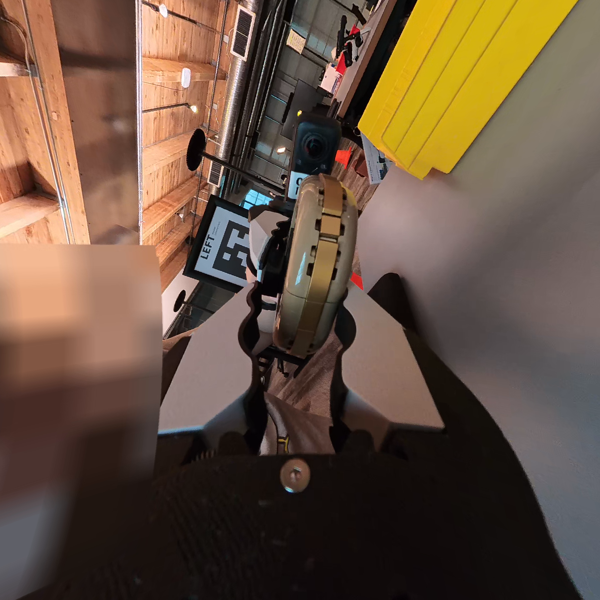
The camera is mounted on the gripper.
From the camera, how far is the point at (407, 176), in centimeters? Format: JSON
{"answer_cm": 42.0}
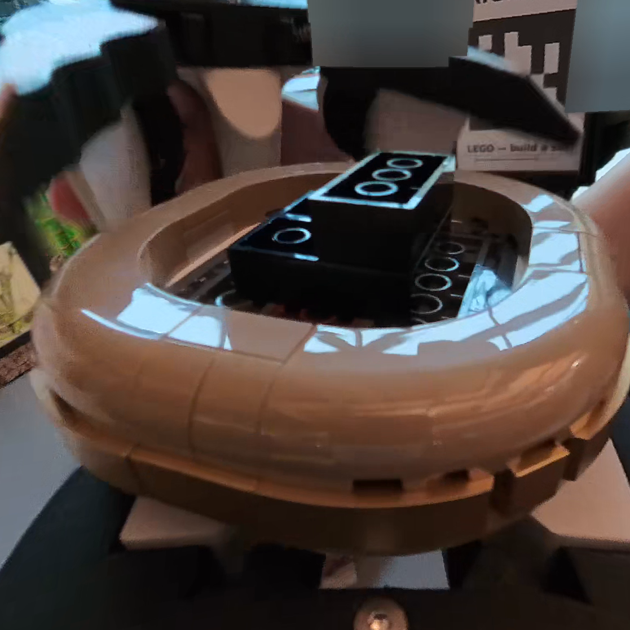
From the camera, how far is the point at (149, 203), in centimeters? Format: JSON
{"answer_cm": 15.6}
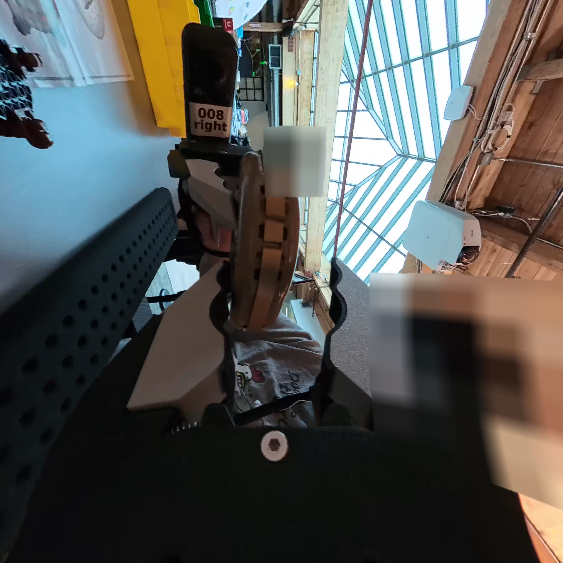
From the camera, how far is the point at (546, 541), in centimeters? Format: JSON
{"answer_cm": 226.3}
